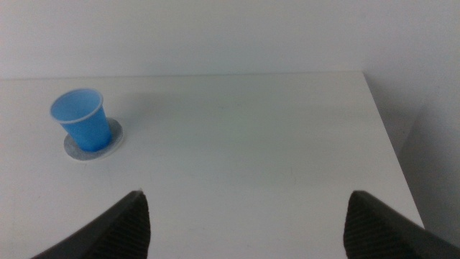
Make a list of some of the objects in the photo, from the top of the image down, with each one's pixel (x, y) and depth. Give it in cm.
blue plastic cup: [80, 112], 47.5 cm
gray round coaster: [71, 148], 50.9 cm

